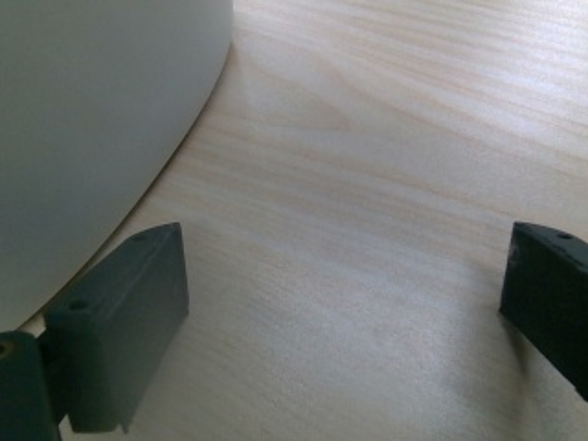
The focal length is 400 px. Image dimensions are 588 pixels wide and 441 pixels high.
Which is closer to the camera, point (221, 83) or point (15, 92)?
point (15, 92)

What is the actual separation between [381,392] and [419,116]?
0.096m

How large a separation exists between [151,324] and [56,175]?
0.056 m

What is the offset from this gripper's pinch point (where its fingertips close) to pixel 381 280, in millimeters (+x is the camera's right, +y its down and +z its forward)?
(13, 10, 8)

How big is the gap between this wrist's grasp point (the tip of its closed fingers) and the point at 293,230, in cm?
2.2

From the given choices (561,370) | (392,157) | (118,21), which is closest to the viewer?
(561,370)

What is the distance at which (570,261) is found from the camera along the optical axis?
0.073 m

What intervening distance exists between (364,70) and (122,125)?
0.093 m

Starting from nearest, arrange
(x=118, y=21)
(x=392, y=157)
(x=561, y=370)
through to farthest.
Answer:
(x=561, y=370), (x=118, y=21), (x=392, y=157)

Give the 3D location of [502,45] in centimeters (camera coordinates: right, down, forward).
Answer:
(8.6, -7.3, 16.1)

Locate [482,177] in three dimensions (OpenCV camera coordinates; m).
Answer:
(0.064, -0.015, 0.132)

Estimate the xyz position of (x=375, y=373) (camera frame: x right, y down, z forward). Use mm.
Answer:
(22, 42, 107)

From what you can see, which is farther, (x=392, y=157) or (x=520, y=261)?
(x=392, y=157)

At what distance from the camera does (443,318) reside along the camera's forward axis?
0.113 meters

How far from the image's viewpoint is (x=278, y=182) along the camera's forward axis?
13.7 cm

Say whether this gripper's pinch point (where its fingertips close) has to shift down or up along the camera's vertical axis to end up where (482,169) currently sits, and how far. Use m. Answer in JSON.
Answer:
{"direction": "up", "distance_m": 0.026}

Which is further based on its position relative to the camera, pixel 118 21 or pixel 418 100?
pixel 418 100

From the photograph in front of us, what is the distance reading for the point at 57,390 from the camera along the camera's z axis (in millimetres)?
63

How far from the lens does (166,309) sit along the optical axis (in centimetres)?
9.0

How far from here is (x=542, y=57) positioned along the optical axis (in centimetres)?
15.6

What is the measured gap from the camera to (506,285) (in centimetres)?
9.3

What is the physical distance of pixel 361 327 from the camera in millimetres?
113

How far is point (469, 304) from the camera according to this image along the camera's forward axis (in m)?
0.114

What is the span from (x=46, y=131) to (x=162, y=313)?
56 mm

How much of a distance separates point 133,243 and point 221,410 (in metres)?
0.050

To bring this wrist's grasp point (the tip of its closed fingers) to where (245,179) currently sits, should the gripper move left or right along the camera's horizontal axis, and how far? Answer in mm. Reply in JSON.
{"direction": "left", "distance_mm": 30}

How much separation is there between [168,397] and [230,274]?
38mm
